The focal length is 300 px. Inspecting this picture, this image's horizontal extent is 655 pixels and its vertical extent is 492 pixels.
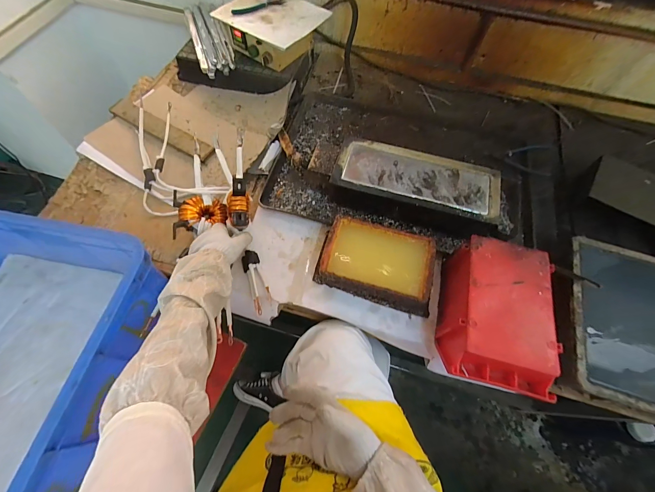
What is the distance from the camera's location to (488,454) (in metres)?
1.156

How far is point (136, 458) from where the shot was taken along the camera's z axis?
22.7 cm

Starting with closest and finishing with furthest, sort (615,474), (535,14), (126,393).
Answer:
(126,393) → (535,14) → (615,474)

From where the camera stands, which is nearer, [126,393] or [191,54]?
[126,393]

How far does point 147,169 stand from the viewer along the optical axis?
2.009 ft

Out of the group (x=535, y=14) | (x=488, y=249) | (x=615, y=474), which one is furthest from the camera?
(x=615, y=474)

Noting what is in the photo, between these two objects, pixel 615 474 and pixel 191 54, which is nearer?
pixel 191 54

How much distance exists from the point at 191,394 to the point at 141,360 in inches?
2.51

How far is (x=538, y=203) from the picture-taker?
697mm

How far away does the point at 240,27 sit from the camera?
0.741 m

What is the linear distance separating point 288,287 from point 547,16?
89.1 cm

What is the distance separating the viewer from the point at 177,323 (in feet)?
1.172

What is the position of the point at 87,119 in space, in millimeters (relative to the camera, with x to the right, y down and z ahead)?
(-941, -497, 1163)

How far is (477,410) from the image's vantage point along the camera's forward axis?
119.0 cm

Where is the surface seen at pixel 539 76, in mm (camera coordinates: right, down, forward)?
(596, -476, 833)

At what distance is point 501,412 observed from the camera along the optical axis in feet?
3.908

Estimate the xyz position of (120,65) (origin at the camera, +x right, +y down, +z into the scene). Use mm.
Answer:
(-821, -716, 1175)

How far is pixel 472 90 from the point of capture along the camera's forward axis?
0.890 m

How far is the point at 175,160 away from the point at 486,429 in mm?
1452

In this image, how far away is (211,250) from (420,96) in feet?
2.449

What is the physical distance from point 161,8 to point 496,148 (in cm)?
134.6

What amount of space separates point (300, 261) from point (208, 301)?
0.227 meters

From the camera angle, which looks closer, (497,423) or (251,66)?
(251,66)
